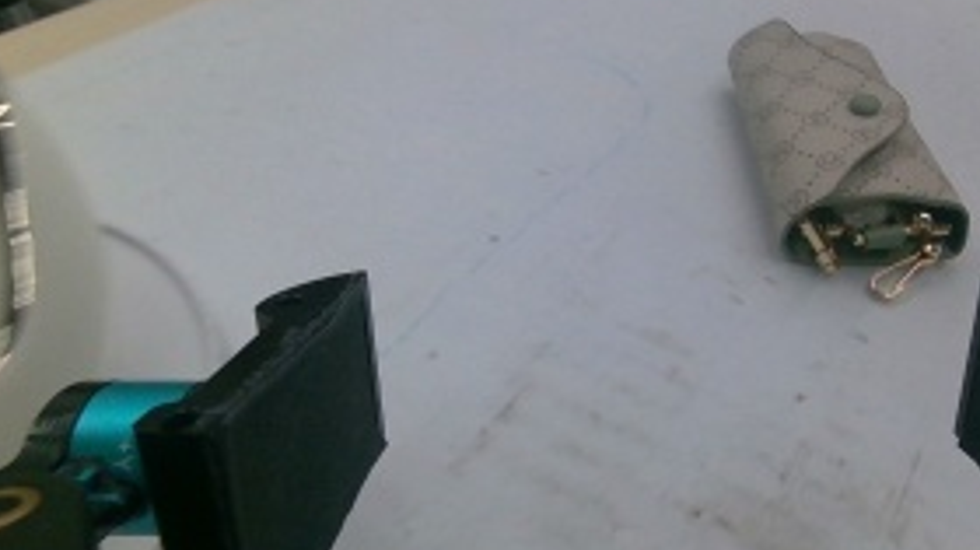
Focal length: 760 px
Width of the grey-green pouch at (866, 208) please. around 5.2 centimeters
